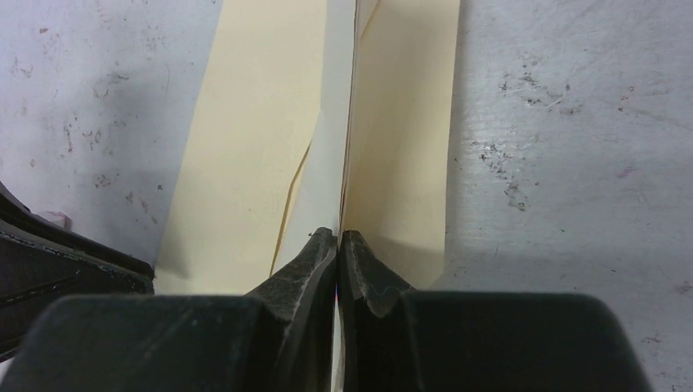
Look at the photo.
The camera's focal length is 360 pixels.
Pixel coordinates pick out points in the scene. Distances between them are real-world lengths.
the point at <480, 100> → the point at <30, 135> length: 14.3in.
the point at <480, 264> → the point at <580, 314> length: 4.6in.
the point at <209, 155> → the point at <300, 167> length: 2.5in.
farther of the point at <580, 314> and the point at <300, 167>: The point at <300, 167>.
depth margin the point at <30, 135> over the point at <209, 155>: 3.7in.
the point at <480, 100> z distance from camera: 5.5in.
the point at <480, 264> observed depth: 5.7in.
